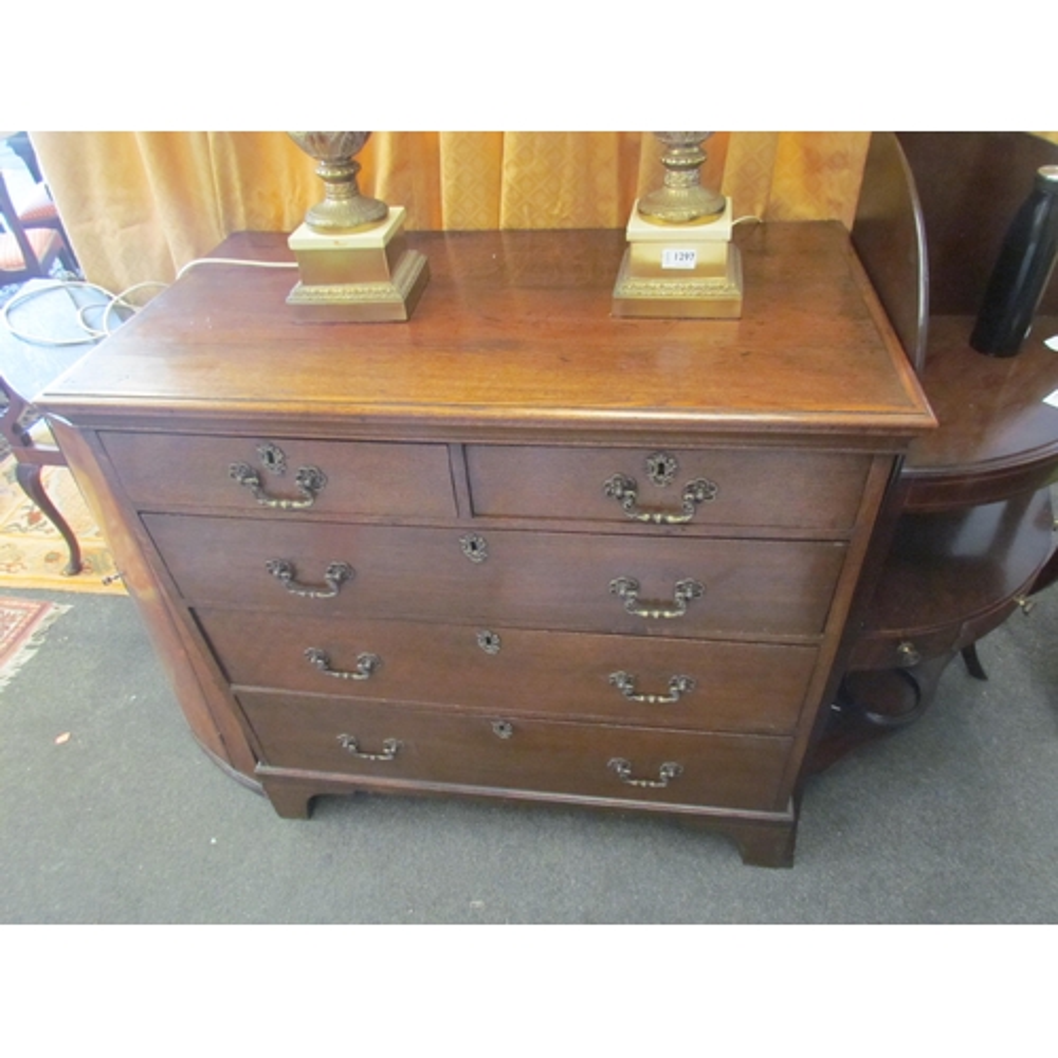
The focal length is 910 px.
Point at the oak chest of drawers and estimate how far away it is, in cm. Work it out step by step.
Pixel: (506, 523)
Opposite edges: (94, 504), (868, 536)
Span in pixels = √((868 − 94)² + (536 − 504)²) = 775 px
Real span ≈ 97.0 cm
Depth = focal length × real span ÷ span in pixels = 910 × 97.0 ÷ 775 = 113.9 cm
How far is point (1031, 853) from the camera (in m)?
1.507
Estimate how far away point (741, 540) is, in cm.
107.1
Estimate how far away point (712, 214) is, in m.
1.118
